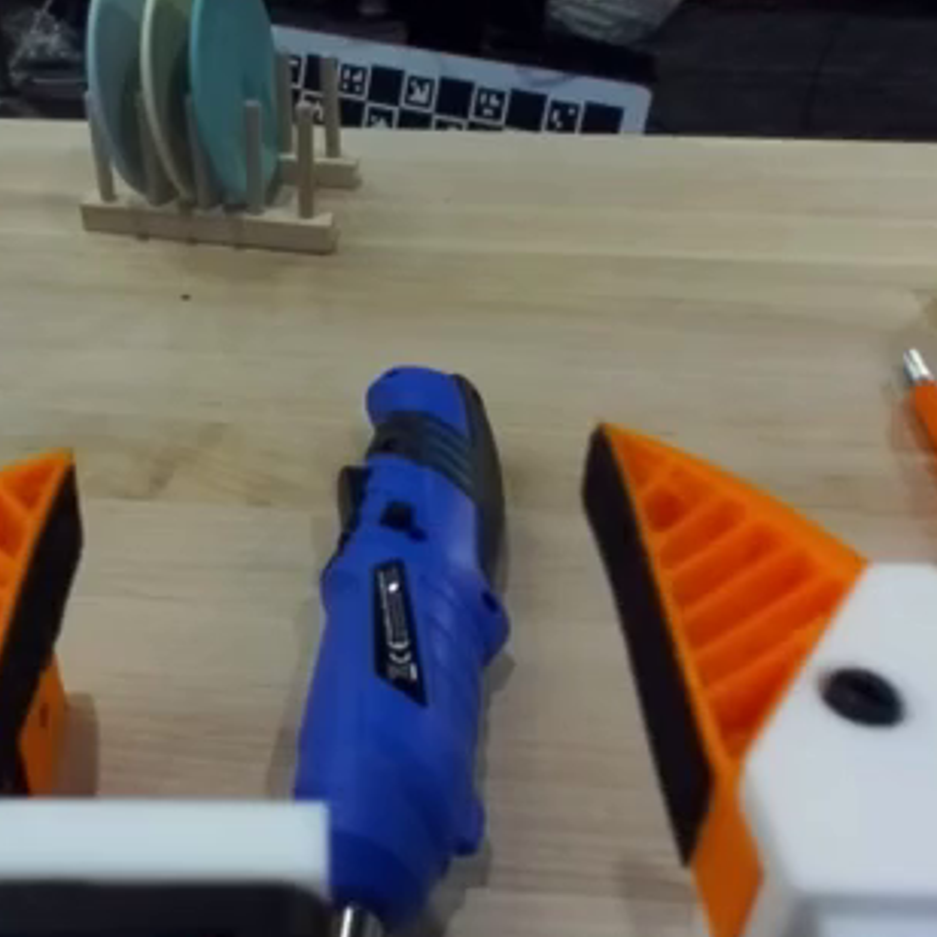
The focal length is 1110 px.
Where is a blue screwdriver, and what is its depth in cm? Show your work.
Position in the image: (412, 613)
Edge pixels: (319, 654), (482, 674)
Size in pixels = √((482 − 319)² + (674 − 654)²) = 164 px
Physical size ≈ 4.6 cm
Depth = focal length × physical size ÷ size in pixels = 1110 × 4.6 ÷ 164 = 31.1 cm
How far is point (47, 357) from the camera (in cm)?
47.8
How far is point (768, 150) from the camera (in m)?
0.62
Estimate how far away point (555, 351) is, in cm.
47.9
